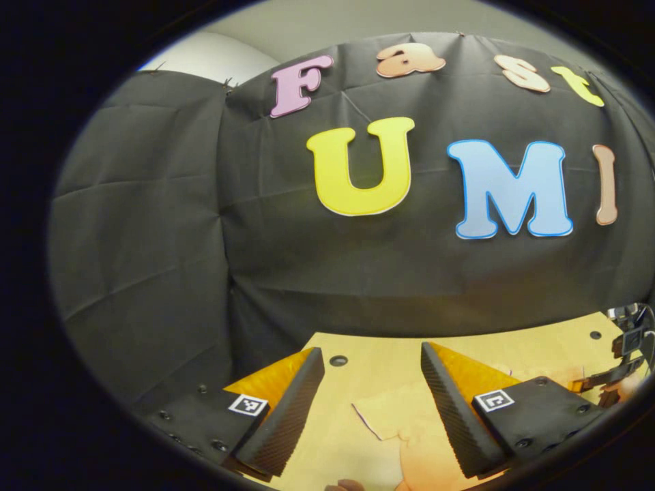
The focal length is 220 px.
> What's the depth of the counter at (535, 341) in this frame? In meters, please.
0.378 m.
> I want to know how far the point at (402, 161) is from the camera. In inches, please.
Close to 23.0 in.
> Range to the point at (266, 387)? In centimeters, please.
Approximately 9.0 cm.
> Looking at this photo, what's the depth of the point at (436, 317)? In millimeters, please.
Depth: 600 mm.
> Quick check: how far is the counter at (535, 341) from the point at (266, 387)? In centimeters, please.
Roughly 76.7 cm.
